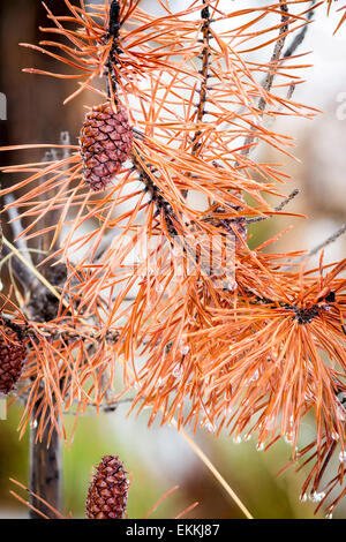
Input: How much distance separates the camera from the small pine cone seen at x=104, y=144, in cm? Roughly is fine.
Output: 33 cm
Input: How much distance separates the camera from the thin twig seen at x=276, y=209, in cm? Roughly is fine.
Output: 41 cm
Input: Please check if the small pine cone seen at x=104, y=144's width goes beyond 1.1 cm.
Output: Yep
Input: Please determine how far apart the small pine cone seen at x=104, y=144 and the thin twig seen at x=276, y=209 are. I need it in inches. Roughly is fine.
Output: 5 in
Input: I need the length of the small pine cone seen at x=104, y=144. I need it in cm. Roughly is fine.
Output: 4 cm
